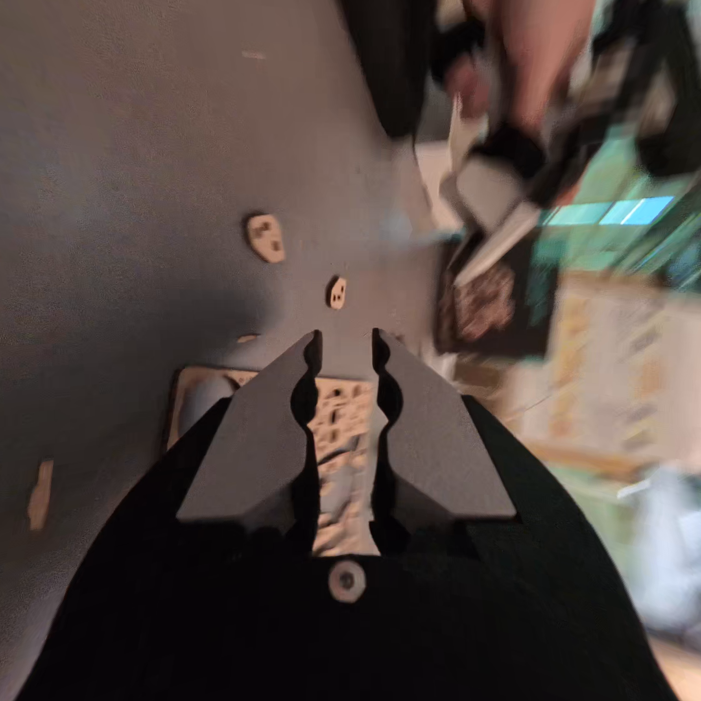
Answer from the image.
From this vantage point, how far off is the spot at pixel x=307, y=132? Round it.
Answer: 16 cm
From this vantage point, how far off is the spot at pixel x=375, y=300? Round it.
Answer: 27 cm
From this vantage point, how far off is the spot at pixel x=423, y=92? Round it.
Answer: 25 cm
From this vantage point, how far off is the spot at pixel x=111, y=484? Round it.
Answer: 9 cm
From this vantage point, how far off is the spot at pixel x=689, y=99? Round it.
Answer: 19 cm
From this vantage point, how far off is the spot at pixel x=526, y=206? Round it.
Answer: 20 cm
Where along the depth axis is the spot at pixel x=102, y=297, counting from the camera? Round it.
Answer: 8 cm
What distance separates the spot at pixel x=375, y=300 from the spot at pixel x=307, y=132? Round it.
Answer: 14 cm
